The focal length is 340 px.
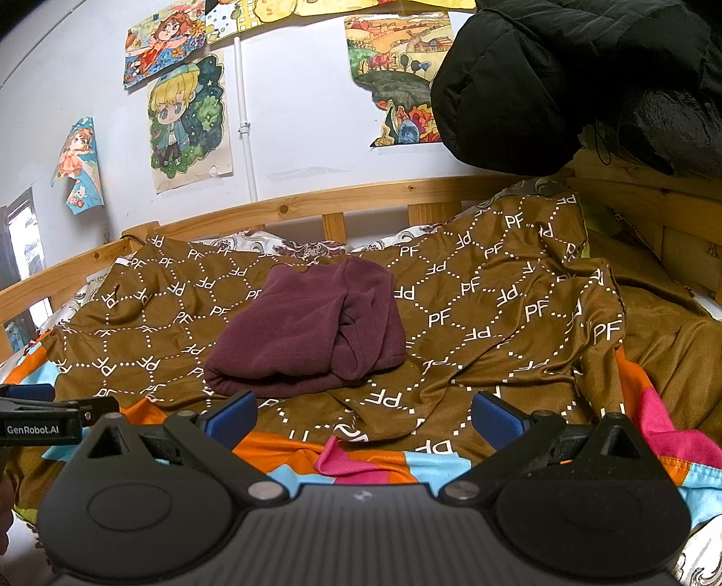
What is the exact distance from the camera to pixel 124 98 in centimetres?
62.8

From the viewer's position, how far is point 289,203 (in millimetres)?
688

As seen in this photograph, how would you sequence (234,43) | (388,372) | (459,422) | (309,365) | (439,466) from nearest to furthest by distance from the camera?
1. (439,466)
2. (459,422)
3. (309,365)
4. (388,372)
5. (234,43)

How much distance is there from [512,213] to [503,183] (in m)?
0.213

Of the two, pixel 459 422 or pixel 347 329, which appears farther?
pixel 347 329

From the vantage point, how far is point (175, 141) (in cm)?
68.7

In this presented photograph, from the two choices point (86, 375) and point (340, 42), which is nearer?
point (86, 375)

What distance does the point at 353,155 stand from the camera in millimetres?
699

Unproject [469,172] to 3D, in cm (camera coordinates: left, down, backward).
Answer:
(-23.6, -31.9, -69.1)

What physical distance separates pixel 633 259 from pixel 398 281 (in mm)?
350

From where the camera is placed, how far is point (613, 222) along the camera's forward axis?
1.344 ft

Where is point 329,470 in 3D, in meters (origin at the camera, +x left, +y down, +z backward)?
(0.024, 0.107, -0.210)

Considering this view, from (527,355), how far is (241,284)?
48.6 cm

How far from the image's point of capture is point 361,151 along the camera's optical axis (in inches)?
27.34

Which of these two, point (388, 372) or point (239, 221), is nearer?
point (388, 372)

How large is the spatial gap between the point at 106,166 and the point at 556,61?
1114 mm

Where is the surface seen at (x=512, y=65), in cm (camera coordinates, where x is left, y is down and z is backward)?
(-19.5, -32.8, -32.1)

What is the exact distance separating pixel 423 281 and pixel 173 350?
39.1 centimetres

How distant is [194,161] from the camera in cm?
70.9

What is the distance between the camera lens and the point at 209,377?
0.333 metres

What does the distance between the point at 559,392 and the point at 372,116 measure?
2.217ft

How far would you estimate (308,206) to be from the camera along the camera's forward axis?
688 millimetres

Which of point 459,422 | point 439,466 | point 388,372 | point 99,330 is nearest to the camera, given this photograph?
point 439,466
